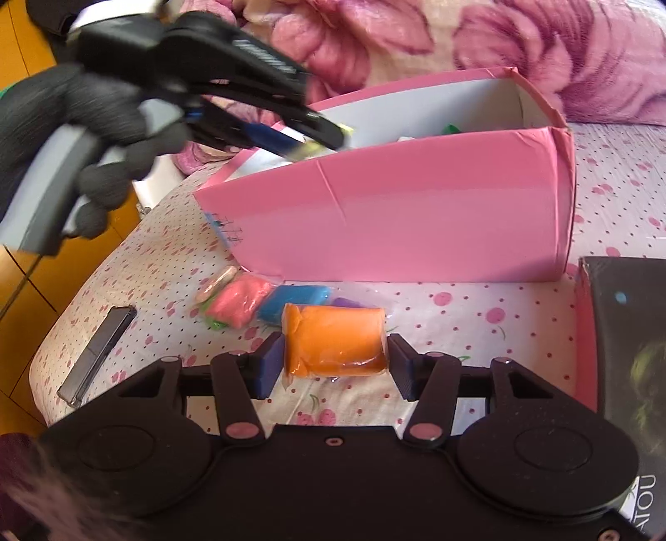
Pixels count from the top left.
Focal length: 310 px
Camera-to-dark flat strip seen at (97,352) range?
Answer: 0.303 m.
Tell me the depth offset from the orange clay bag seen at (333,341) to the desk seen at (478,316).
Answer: 0.050 m.
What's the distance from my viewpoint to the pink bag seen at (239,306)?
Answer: 0.242 m.
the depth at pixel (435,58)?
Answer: 0.348 m.
